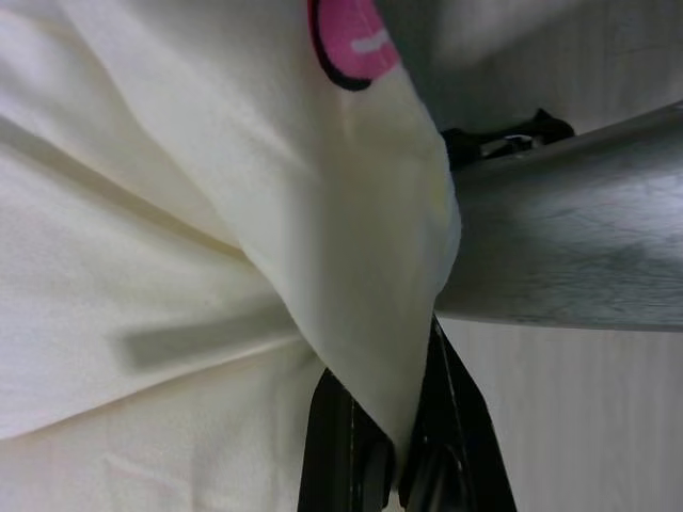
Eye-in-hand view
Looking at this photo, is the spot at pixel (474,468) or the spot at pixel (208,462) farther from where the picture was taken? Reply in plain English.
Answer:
The spot at pixel (208,462) sits farther back.
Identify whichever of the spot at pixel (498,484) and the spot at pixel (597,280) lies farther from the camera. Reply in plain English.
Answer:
The spot at pixel (597,280) is farther.
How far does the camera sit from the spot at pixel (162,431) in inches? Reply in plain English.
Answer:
The depth is 3.8 inches.
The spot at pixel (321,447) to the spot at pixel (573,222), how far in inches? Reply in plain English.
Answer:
Around 3.5 inches.
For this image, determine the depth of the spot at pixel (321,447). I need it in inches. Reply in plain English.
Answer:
Estimated at 2.7 inches.
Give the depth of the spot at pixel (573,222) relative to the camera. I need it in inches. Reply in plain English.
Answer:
Depth: 4.6 inches.
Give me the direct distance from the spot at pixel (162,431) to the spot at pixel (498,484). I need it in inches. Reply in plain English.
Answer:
2.9 inches
